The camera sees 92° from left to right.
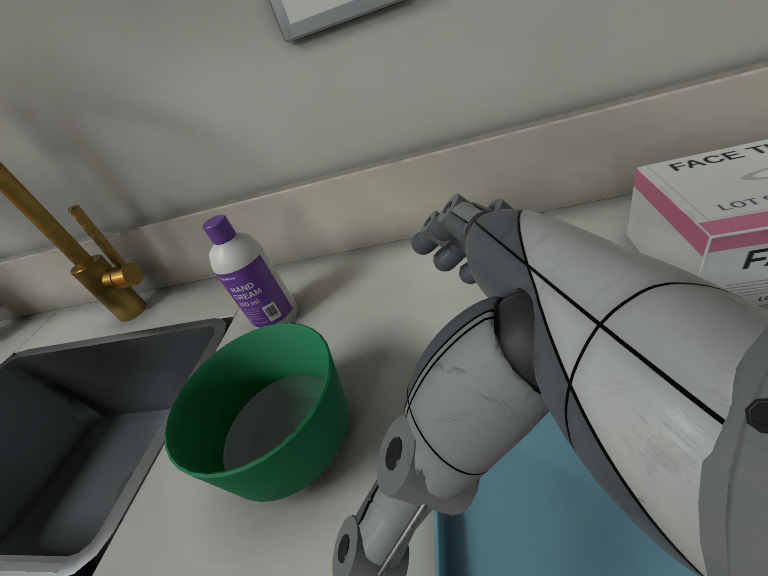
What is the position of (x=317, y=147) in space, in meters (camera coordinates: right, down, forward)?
(-0.075, -0.159, 0.419)

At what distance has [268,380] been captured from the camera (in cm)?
31.0

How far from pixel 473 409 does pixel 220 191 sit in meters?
0.47

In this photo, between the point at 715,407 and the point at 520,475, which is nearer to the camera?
the point at 715,407

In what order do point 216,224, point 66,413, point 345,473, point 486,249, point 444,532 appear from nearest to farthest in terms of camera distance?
1. point 486,249
2. point 444,532
3. point 345,473
4. point 216,224
5. point 66,413

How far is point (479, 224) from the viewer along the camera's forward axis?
125 millimetres

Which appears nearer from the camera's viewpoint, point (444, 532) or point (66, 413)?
point (444, 532)

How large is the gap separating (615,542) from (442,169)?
34.2 cm

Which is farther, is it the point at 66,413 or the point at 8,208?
the point at 66,413

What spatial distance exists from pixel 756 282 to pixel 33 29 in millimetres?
662

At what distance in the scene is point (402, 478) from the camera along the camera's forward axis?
0.318 ft

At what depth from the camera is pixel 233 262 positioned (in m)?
0.34

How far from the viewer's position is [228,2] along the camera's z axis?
1.111ft

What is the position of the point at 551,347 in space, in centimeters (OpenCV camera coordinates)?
(3.2, 1.1, 7.1)

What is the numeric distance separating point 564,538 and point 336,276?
1.090 feet

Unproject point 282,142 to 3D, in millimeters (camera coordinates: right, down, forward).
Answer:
(-115, -165, 419)

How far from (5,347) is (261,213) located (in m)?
0.47

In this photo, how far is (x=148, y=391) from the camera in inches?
21.91

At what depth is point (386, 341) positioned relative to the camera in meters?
0.34

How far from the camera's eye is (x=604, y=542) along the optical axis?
0.622 ft

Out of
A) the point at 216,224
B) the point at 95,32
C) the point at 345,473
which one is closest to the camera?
the point at 345,473

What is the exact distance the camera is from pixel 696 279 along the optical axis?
0.222 feet

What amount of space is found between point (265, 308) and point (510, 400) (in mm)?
332
